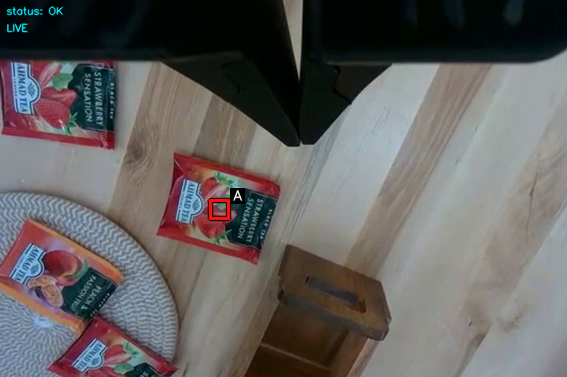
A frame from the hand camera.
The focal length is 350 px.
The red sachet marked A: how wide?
approx. 72 millimeters
